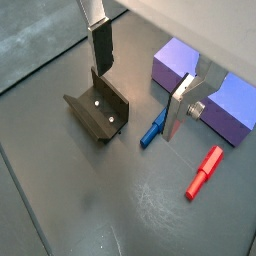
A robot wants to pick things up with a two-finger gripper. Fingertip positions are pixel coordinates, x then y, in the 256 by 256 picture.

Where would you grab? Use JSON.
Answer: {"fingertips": [[193, 162], [213, 185]]}

